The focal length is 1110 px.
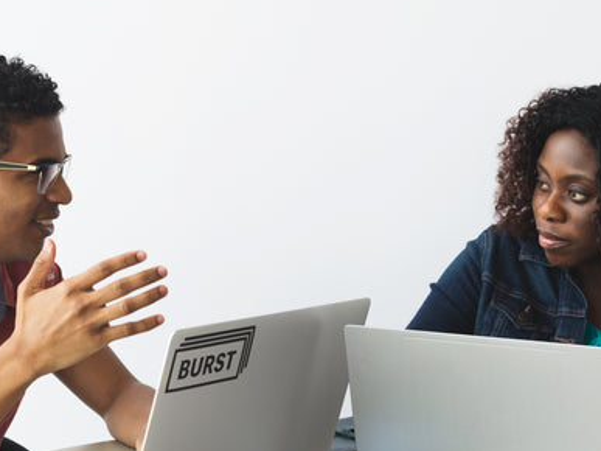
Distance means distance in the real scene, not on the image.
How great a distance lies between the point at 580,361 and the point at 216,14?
1.67 metres

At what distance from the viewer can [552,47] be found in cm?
257

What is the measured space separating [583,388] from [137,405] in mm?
842

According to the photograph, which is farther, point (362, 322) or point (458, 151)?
point (458, 151)

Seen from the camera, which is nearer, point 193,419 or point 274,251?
point 193,419

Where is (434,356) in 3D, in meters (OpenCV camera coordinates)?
(0.17, 0.17, 1.46)

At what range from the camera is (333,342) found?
1574mm

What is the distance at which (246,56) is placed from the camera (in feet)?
9.10

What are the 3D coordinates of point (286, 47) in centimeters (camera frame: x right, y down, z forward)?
(-3, -44, 275)

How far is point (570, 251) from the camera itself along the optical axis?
223 cm

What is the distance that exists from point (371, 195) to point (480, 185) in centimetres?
26

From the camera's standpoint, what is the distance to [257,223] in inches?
110

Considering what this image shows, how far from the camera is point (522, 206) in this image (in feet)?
7.77

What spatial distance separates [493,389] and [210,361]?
368 millimetres

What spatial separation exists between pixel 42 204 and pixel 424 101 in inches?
43.9

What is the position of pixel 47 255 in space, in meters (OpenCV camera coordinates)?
(-0.34, 0.04, 1.50)

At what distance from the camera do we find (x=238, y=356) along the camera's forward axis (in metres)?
1.39

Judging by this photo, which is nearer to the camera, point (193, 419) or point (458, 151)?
point (193, 419)

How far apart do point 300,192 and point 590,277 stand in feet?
2.51

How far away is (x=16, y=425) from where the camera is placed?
298 cm

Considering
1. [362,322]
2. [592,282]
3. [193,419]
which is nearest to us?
[193,419]

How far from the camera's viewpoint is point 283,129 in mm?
2762

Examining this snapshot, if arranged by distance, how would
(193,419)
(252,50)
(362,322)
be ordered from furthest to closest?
1. (252,50)
2. (362,322)
3. (193,419)
